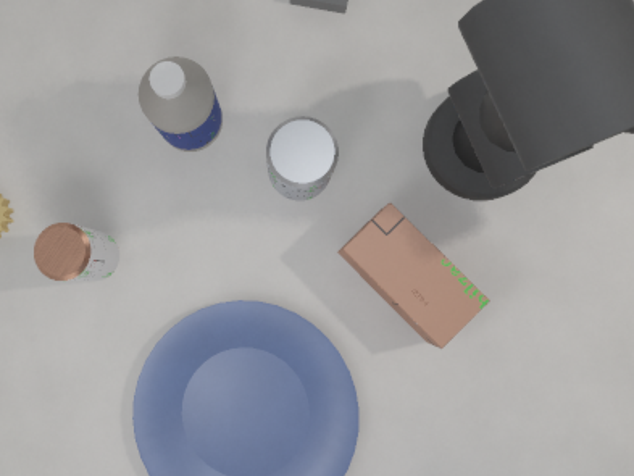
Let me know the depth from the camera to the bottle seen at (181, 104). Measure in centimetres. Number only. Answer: 68.1
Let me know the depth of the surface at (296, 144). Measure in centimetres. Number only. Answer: 71.0
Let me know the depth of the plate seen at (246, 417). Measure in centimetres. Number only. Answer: 81.2
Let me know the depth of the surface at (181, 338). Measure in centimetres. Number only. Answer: 80.2
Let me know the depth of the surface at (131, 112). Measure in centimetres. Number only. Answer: 82.7
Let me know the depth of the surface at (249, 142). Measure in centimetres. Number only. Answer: 83.1
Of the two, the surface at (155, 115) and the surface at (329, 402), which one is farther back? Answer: surface at (329, 402)
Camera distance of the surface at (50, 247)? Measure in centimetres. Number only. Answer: 68.3
